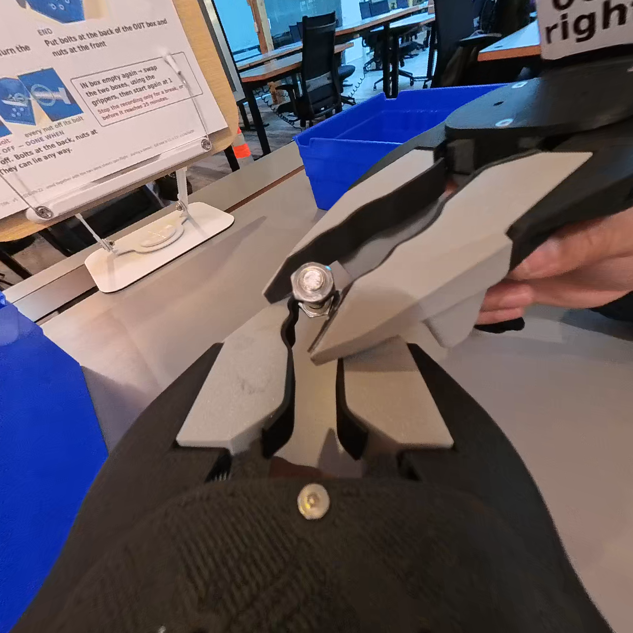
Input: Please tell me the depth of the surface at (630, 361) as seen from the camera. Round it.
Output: 0.19m
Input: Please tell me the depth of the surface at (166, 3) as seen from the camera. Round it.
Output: 0.29m
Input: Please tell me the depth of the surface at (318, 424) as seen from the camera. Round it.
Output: 0.20m
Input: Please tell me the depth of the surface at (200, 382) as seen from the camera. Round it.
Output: 0.08m
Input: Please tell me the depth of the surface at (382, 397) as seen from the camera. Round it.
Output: 0.07m
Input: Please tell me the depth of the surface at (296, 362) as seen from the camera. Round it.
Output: 0.24m
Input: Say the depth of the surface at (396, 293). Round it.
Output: 0.08m
